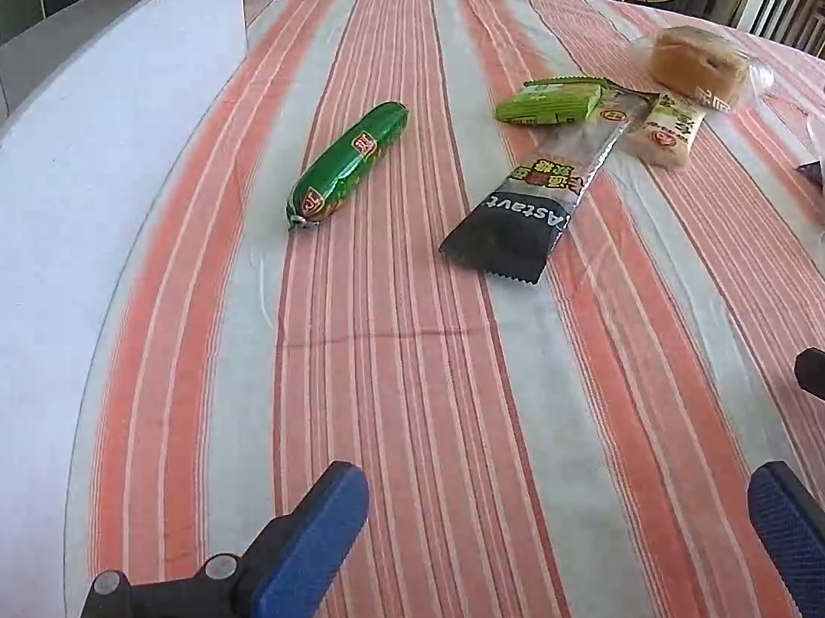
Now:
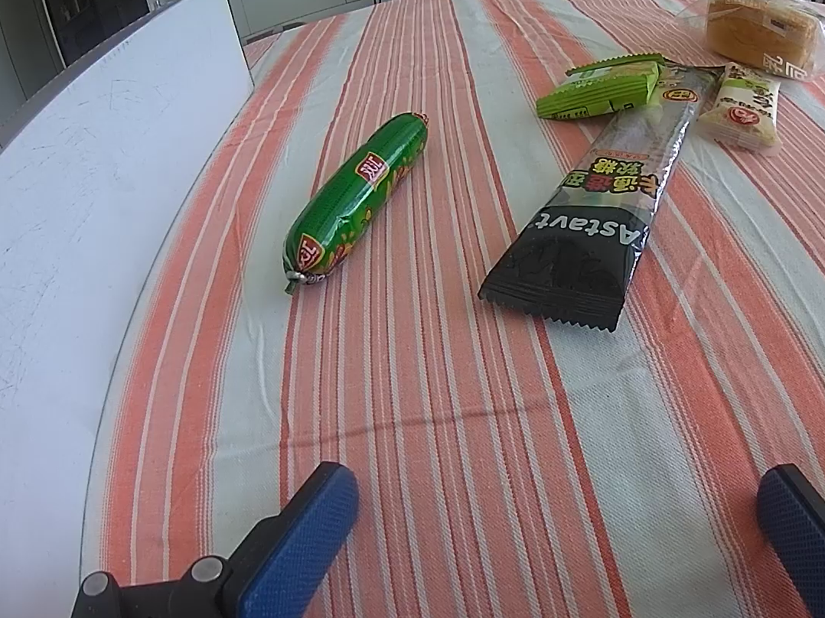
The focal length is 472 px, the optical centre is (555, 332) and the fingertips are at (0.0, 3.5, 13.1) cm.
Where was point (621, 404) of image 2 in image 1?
[537, 337]
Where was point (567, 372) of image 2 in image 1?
[498, 308]
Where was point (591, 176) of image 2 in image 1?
[532, 172]
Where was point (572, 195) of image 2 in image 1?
[516, 185]
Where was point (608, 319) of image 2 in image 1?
[532, 275]
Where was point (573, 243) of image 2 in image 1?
[513, 221]
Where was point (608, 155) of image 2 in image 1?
[547, 158]
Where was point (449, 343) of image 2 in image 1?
[413, 281]
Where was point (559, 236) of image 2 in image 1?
[503, 215]
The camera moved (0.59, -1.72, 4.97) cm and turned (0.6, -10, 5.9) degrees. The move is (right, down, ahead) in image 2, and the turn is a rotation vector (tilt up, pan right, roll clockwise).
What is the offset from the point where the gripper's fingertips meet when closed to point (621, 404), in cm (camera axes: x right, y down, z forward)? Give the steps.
In image 1: (537, 337)
Lens distortion: small
With the camera's turn undone = (537, 337) rotated by (-0.6, 10, -5.9) degrees = (621, 340)
Shift in y = 340 - 404 = -64 px
Pixels from centre = 340 - 332 = 8 px
Depth = (focal length · move down - pixels from centre · move ahead) / shift = (472 · (-1.72) - 8 · 4.97) / (-64) = (-811.84 - 39.76) / (-64) = -851.6 / (-64) = 13.3 cm
Right of the camera = (x - centre x) · depth / focal length = (621 - 555) · 13.3 / 472 = 1.9 cm
Down from the camera = (y - centre y) · depth / focal length = (404 - 332) · 13.3 / 472 = 2.0 cm
From the fingertips = (right, down, depth) - fingertips = (1.9, 2.0, 13.3) - (0.0, 3.5, 13.1) = (1.9, -1.5, 0.2) cm
Between the fingers? maybe
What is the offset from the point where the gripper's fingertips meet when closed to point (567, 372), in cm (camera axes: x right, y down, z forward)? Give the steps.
In image 1: (498, 308)
Lens distortion: small
With the camera's turn undone = (498, 308) rotated by (-0.6, 10, -5.9) degrees = (579, 315)
Shift in y = 315 - 372 = -57 px
Pixels from centre = 315 - 332 = -17 px
Depth = (focal length · move down - pixels from centre · move ahead) / shift = (472 · (-1.72) - (-17) · 4.97) / (-57) = (-811.84 - (-84.49)) / (-57) = -727.35 / (-57) = 12.8 cm
Right of the camera = (x - centre x) · depth / focal length = (567 - 555) · 12.8 / 472 = 0.3 cm
Down from the camera = (y - centre y) · depth / focal length = (372 - 332) · 12.8 / 472 = 1.1 cm
From the fingertips = (right, down, depth) - fingertips = (0.3, 1.1, 12.8) - (0.0, 3.5, 13.1) = (0.3, -2.4, -0.3) cm
Between the fingers? no
